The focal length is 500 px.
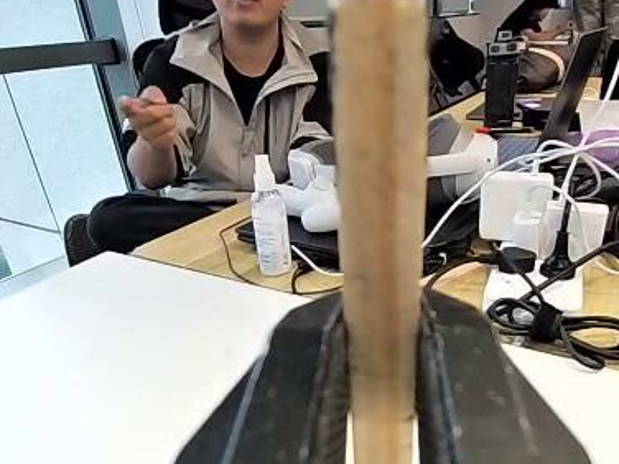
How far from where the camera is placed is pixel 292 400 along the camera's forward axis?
0.218 ft

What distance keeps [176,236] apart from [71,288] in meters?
0.167

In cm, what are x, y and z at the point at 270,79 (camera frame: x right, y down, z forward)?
(-7.6, -31.7, 110.5)

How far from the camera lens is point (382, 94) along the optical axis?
2.87 inches

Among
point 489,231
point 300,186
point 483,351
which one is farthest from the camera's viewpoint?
point 300,186

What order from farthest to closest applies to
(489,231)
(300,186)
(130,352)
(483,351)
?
1. (300,186)
2. (489,231)
3. (130,352)
4. (483,351)

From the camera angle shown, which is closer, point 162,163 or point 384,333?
point 384,333

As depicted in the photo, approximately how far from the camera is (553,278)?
0.445 meters

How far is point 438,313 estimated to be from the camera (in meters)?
0.082

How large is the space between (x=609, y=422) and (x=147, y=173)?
923mm

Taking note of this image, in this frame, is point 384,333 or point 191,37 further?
point 191,37

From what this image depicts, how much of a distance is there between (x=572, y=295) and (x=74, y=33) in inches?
70.60

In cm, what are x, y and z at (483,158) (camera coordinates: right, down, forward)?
(22.7, -9.6, 63.7)

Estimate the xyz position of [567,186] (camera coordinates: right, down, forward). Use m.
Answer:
(0.264, -0.047, 0.487)

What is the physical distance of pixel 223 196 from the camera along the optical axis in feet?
3.705

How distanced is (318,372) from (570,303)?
43.4cm

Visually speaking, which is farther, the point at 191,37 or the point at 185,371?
the point at 191,37

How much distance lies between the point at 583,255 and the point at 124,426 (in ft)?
1.442

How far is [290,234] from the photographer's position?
637mm

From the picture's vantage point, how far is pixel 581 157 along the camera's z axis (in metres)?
0.486

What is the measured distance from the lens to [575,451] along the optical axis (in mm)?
57

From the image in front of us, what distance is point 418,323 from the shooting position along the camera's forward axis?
83mm

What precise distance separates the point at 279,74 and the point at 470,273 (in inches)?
28.06
